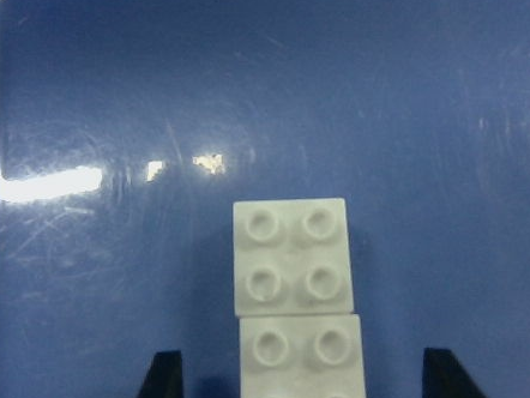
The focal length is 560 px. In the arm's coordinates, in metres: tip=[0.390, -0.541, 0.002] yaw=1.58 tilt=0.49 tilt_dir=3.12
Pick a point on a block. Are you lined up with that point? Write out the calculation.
Block: at (301, 381)
Going straight down, the gripper lands at: (301, 375)
Error right in the image ≈ -0.001 m
Error up in the image ≈ -0.002 m
Image right, in the arm's axes = (cos(yaw), sin(yaw)) = (cos(1.58), sin(1.58)) = (-0.009, 1.000)
Image up, in the arm's axes = (-sin(yaw), cos(yaw)) = (-1.000, -0.009)
Move = error right * image right + error up * image up = -0.001 * (-0.009, 1.000) + (-0.002) * (-1.000, -0.009) = (0.002, -0.001) m
New position = tip + move = (0.390, -0.541) + (0.002, -0.001) = (0.392, -0.542) m
Distance to move = sqrt(0.002^2 + (-0.001)^2) = 0.002 m
Lined up (within 0.02 m)? 0.002 < 0.02, so yes
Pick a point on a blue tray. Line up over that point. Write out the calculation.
Blue tray: at (109, 64)
Going straight down, the gripper lands at: (301, 375)
Error right in the image ≈ -0.063 m
Error up in the image ≈ 0.106 m
Image right, in the arm's axes = (cos(yaw), sin(yaw)) = (cos(1.58), sin(1.58)) = (-0.009, 1.000)
Image up, in the arm's axes = (-sin(yaw), cos(yaw)) = (-1.000, -0.009)
Move = error right * image right + error up * image up = -0.063 * (-0.009, 1.000) + 0.106 * (-1.000, -0.009) = (-0.105, -0.064) m
New position = tip + move = (0.390, -0.541) + (-0.105, -0.064) = (0.285, -0.605) m
Distance to move = sqrt((-0.105)^2 + (-0.064)^2) = 0.123 m
Already lined up (within 0.02 m)? 0.123 >= 0.02, so no
